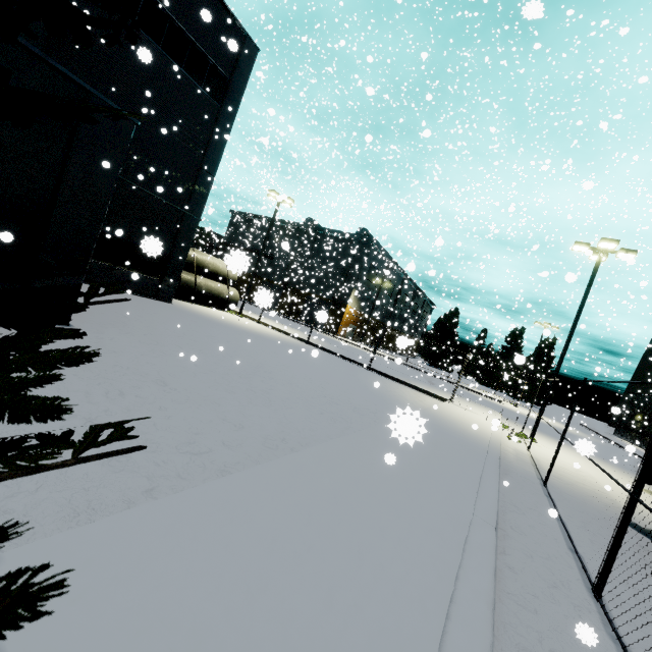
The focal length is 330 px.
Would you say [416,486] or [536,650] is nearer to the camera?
[536,650]

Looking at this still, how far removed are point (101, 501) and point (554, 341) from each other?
2697 inches

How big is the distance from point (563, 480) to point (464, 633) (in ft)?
33.0

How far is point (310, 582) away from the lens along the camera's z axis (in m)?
2.70

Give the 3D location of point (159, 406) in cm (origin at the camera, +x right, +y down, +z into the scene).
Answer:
(-268, 131, 525)

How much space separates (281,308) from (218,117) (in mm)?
38972

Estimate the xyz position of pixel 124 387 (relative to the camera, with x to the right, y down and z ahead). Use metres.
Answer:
(-3.39, 1.04, 5.50)

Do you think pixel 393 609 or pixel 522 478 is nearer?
pixel 393 609

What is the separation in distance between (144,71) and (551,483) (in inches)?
863

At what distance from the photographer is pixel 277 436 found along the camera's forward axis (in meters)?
5.75

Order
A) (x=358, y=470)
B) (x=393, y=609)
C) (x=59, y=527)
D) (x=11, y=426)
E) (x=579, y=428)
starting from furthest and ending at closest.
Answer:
(x=579, y=428)
(x=358, y=470)
(x=11, y=426)
(x=393, y=609)
(x=59, y=527)

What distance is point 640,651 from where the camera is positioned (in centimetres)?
354

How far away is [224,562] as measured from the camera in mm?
2594

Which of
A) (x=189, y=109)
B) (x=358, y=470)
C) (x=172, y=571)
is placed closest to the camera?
(x=172, y=571)

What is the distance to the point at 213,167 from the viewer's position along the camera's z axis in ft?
59.7

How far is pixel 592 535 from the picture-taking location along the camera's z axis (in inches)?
254

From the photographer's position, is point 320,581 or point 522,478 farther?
point 522,478

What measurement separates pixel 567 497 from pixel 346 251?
45.8 meters

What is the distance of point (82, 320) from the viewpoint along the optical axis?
8648mm

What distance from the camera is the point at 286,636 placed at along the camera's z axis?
2.20 m

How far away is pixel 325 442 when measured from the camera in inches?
229

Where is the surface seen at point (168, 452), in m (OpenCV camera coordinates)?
(-1.97, 1.59, 4.08)

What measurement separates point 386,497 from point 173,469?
9.37ft
